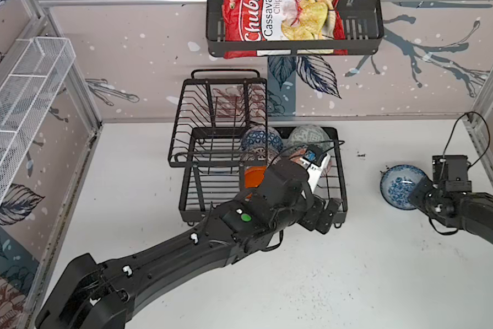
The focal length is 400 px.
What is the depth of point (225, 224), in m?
0.583
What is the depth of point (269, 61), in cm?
115.3
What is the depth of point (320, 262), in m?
0.944
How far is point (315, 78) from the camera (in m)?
1.203
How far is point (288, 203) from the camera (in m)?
0.629
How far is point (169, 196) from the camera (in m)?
1.076
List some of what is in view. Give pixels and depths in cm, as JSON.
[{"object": "dark blue patterned bowl", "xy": [262, 140], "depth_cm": 114.0}]
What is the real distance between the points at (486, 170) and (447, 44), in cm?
37.2
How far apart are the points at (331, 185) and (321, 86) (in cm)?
33.3
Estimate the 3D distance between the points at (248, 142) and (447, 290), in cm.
61.3
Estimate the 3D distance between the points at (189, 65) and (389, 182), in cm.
63.8
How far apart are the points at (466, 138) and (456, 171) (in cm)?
51.0
